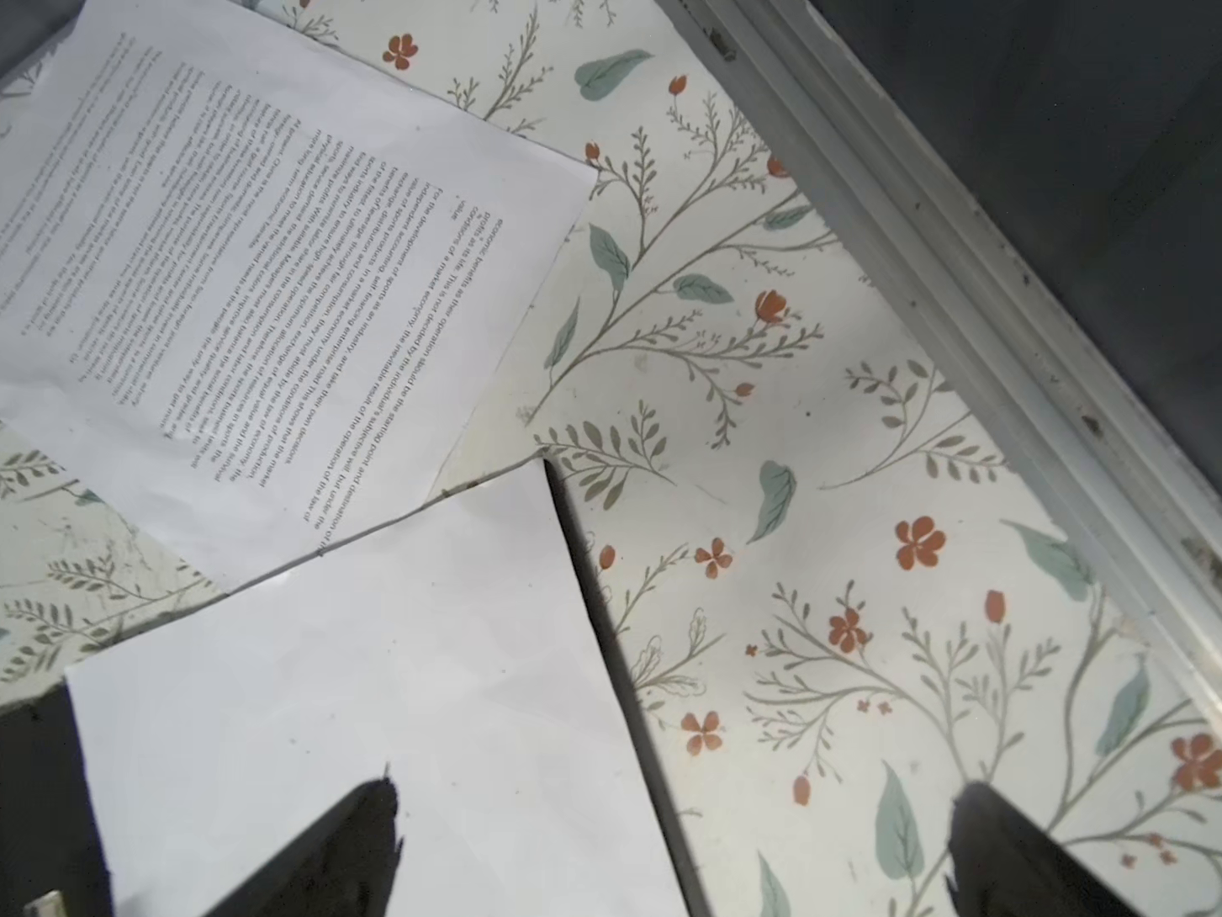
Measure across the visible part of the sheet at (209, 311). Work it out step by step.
True span ~ 21.0 cm
Edge pixels: (107, 500), (347, 58)
Span in pixels = sqrt((347 - 107)**2 + (500 - 58)**2) = 503 px
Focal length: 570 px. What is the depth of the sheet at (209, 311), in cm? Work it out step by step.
Depth = focal length * true span / span in pixels = 570 * 21.0 / 503 = 23.8 cm
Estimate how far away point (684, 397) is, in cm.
20.9
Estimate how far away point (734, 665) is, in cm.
19.2
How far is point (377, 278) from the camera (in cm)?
23.8
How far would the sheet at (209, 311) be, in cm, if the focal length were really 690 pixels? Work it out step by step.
Depth = focal length * true span / span in pixels = 690 * 21.0 / 503 = 28.8 cm
